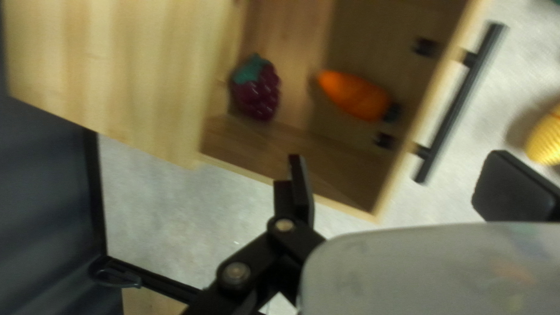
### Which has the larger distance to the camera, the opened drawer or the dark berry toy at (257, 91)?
dark berry toy

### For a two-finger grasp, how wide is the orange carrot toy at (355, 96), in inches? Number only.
1.4

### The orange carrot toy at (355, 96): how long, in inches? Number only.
3.0

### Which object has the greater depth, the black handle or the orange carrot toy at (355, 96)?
orange carrot toy

